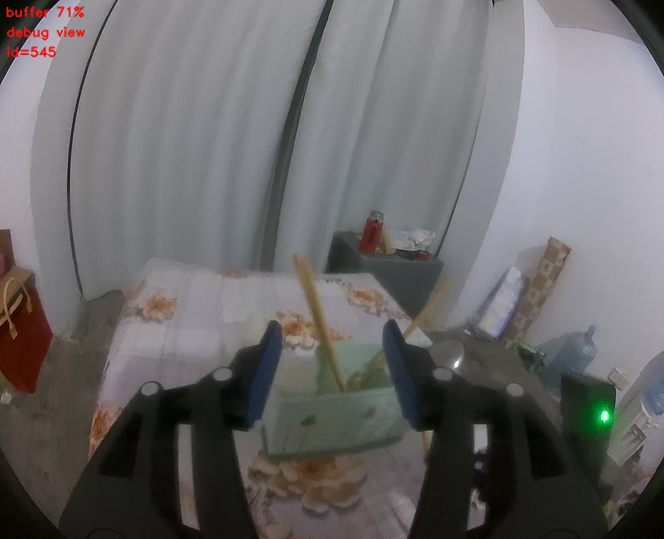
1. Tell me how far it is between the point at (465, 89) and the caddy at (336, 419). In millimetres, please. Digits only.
1698
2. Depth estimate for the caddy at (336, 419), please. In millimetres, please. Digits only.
199
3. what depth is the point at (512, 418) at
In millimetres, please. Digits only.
53
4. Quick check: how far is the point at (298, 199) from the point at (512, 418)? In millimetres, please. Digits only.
964
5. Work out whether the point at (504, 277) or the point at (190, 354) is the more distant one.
point at (504, 277)
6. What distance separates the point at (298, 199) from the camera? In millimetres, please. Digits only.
950
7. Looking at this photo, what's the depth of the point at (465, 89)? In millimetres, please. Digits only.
1118
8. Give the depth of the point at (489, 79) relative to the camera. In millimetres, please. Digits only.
1048
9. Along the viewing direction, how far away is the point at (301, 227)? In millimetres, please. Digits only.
1014
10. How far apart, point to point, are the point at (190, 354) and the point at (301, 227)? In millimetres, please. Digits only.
749
